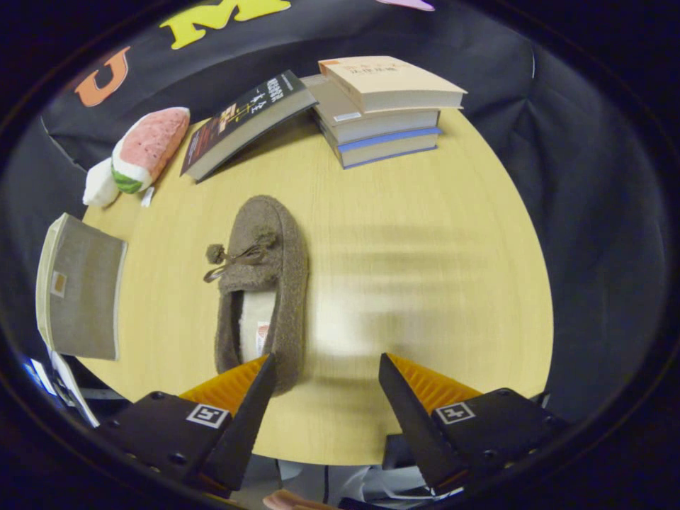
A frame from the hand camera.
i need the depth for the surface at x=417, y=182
29.0 cm
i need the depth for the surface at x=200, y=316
24.2 cm
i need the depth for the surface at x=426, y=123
26.6 cm
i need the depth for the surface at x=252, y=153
35.3 cm
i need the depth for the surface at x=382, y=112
24.1 cm
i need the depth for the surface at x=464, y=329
21.1 cm
